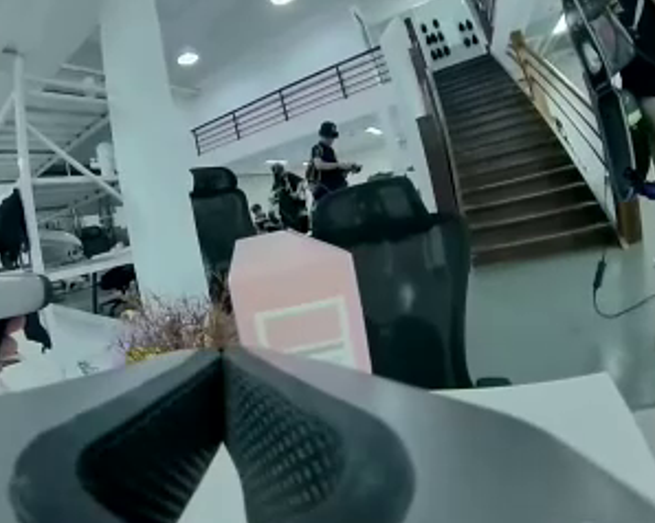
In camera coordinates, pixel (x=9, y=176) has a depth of 1.80 metres.
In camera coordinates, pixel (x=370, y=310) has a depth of 1.01 metres.
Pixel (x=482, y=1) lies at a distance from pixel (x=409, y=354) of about 5.37 metres.
